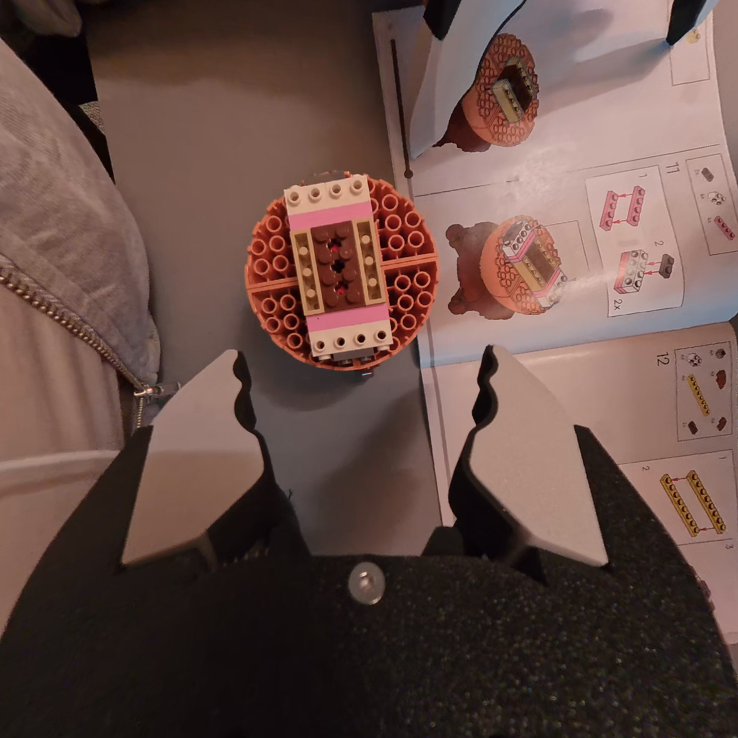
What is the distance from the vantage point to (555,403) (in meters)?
0.093

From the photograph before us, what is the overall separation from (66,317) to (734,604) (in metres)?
0.383

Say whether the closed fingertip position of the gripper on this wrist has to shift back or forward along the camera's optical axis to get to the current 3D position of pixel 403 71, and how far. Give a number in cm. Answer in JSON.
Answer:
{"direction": "forward", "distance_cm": 2.8}

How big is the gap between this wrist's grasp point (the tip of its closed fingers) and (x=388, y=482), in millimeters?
94

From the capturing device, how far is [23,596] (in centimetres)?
5.1

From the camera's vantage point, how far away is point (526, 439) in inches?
3.14

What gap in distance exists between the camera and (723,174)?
0.554 ft

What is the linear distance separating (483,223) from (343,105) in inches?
4.06

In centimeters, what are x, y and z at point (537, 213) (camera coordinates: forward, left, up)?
(17.5, -9.5, 8.8)

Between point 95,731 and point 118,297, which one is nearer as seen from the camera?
point 95,731

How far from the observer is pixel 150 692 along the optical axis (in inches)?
1.54

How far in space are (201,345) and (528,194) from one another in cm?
20.9

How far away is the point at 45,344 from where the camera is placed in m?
0.113

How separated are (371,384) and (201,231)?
5.29 inches

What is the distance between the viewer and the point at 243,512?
0.214 ft

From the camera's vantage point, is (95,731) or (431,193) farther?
(431,193)

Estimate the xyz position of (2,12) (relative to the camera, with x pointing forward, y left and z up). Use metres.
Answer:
(0.159, 0.189, 0.183)

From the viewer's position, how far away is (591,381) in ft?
0.596

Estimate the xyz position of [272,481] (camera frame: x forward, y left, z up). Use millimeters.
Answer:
(73, 23, -26)

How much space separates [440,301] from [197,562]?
0.523 feet

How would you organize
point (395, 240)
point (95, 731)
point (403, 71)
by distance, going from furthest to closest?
point (403, 71)
point (395, 240)
point (95, 731)

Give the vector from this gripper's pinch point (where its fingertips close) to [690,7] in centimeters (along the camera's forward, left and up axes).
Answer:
(0.0, -15.1, 15.8)

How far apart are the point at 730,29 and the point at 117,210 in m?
0.330

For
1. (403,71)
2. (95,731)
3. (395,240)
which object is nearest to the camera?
(95,731)

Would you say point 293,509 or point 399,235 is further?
point 293,509

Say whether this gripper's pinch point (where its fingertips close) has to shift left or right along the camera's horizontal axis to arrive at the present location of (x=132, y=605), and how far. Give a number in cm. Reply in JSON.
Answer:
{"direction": "left", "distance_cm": 3.7}

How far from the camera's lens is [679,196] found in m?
0.170
